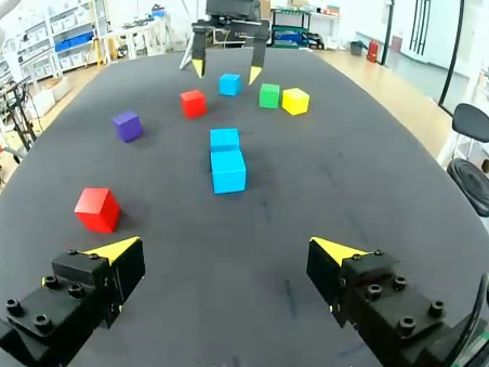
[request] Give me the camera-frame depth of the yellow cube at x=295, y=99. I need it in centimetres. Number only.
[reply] 32.7
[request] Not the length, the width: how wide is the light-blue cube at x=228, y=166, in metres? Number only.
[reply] 0.030
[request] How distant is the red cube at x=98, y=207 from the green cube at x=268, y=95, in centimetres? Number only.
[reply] 28.4
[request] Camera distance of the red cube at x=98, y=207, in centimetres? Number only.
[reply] 17.0
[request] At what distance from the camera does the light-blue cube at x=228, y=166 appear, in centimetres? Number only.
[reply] 21.3
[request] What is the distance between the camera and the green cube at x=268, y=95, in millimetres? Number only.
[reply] 347
